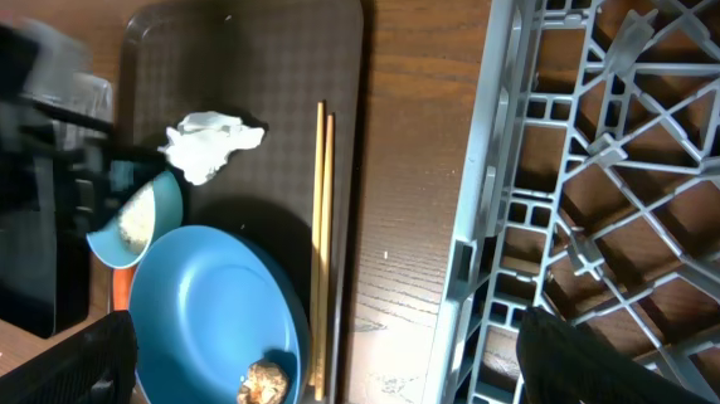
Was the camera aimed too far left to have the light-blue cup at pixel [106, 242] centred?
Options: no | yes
no

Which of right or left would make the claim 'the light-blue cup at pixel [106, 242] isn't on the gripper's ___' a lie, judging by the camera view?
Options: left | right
left

